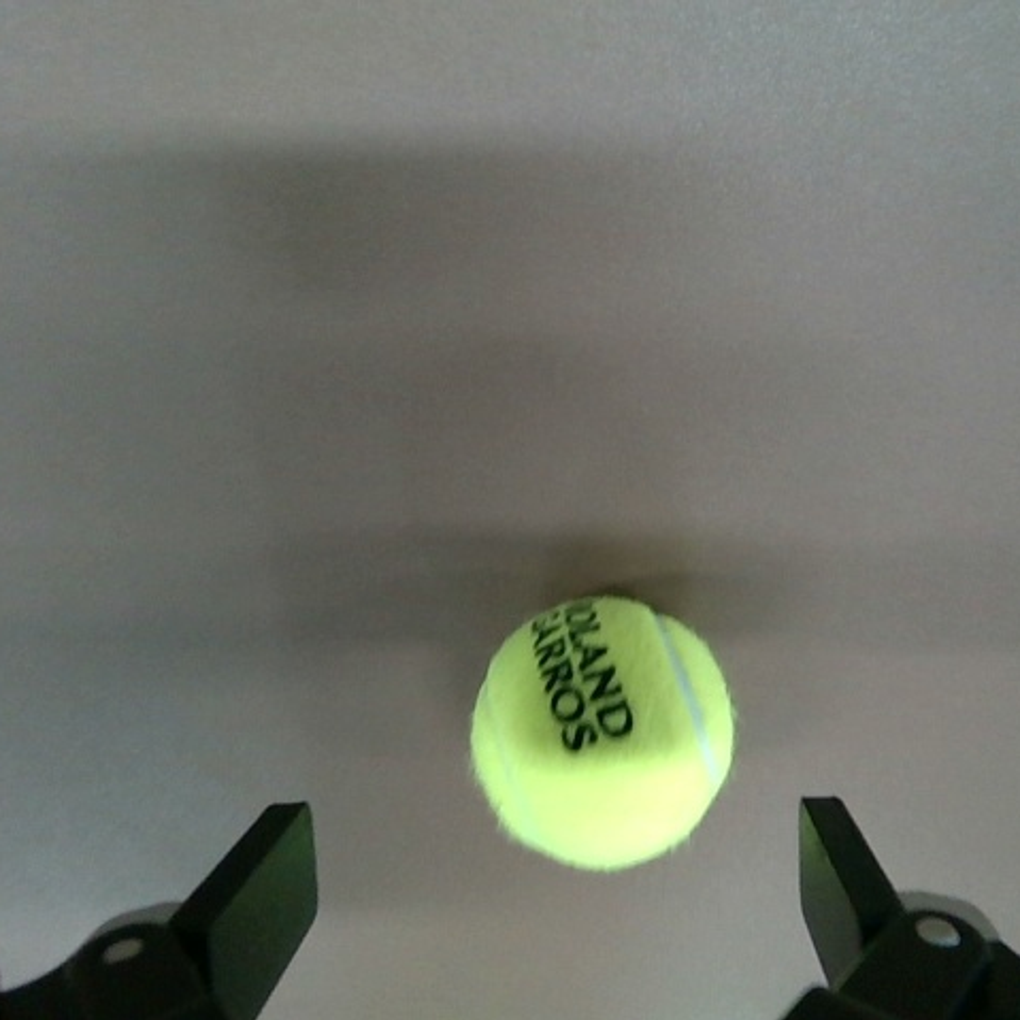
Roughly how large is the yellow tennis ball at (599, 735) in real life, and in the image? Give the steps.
Actual size ≈ 6.4 cm
Edges: (541, 852), (660, 616)
Apparent size = √((660 − 541)² + (852 − 616)²) = 264 px
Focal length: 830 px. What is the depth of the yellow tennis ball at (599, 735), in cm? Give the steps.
Depth = focal length × actual size / apparent size = 830 × 6.4 / 264 = 20.1 cm
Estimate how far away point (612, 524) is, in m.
0.228
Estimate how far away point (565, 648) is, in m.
0.197
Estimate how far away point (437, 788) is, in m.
0.268
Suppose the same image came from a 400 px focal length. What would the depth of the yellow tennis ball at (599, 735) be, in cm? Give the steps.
Depth = focal length × actual size / apparent size = 400 × 6.4 / 264 = 9.7 cm
